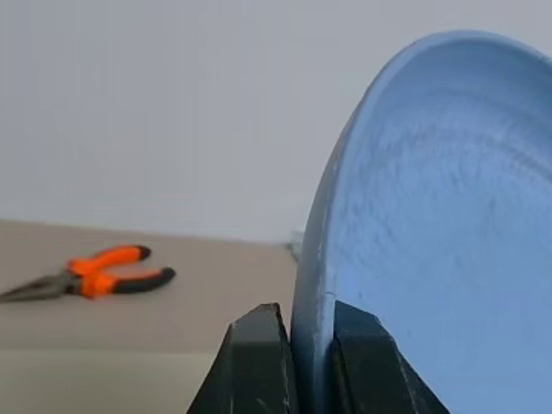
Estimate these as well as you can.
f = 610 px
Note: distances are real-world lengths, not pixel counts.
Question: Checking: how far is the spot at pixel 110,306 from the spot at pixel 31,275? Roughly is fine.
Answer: 7 cm

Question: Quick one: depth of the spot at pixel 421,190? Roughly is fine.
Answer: 15 cm

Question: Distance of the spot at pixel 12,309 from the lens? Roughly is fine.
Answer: 43 cm

